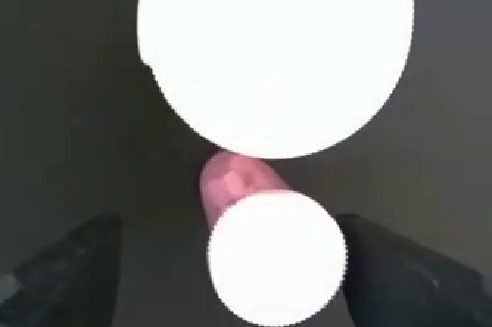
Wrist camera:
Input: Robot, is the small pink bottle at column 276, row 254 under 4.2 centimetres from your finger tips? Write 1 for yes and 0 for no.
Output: 1
